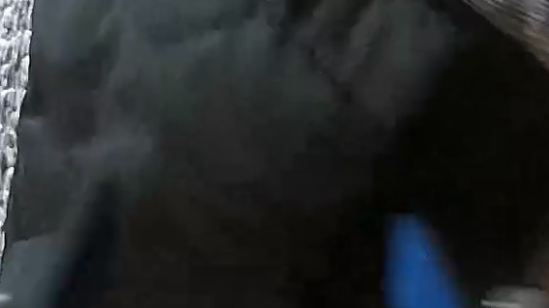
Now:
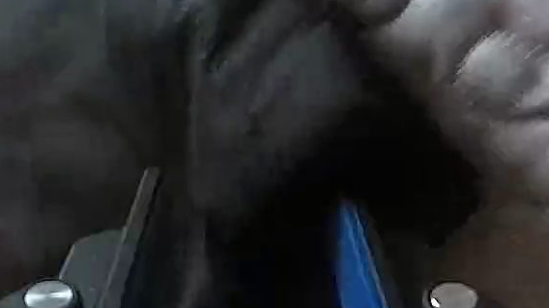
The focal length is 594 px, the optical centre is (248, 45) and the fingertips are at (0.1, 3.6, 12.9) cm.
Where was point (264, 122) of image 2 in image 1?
[356, 91]
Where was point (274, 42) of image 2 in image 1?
[353, 8]
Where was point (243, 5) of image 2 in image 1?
out of view
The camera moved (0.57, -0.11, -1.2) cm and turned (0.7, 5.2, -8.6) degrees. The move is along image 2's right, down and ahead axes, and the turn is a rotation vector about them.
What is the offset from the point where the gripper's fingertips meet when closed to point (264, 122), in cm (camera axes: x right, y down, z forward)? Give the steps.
In image 1: (356, 91)
Lens distortion: small
Corrected for the turn = (356, 91) rotated by (-0.7, -5.2, 8.6) degrees = (293, 109)
Parallax in x = 293 - 264 = 29 px
Pixels from centre = 293 - 248 = 45 px
Depth = (focal length * move right - pixels from centre * move ahead) / parallax = (594 * 0.57 - 45 * (-1.2)) / 29 = (338.58 - (-54)) / 29 = 392.58 / 29 = 13.5 cm
Right of the camera = (x - centre x) * depth / focal length = (264 - 248) * 13.5 / 594 = 0.4 cm
Down from the camera = (y - centre y) * depth / focal length = (122 - 45) * 13.5 / 594 = 1.8 cm
From the fingertips = (right, down, depth) - fingertips = (0.4, 1.8, 13.5) - (0.1, 3.6, 12.9) = (0.3, -1.8, 0.6) cm
Between the fingers? maybe
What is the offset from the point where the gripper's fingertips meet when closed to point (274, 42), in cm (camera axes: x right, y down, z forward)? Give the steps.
In image 1: (353, 8)
Lens distortion: small
Corrected for the turn = (353, 8) rotated by (-0.7, -5.2, 8.6) degrees = (302, 28)
Parallax in x = 302 - 274 = 28 px
Pixels from centre = 302 - 248 = 54 px
Depth = (focal length * move right - pixels from centre * move ahead) / parallax = (594 * 0.57 - 54 * (-1.2)) / 28 = (338.58 - (-64.8)) / 28 = 403.38 / 28 = 14.4 cm
Right of the camera = (x - centre x) * depth / focal length = (274 - 248) * 14.4 / 594 = 0.6 cm
Down from the camera = (y - centre y) * depth / focal length = (42 - 45) * 14.4 / 594 = -0.1 cm
From the fingertips = (right, down, depth) - fingertips = (0.6, -0.1, 14.4) - (0.1, 3.6, 12.9) = (0.5, -3.7, 1.5) cm
Between the fingers? no
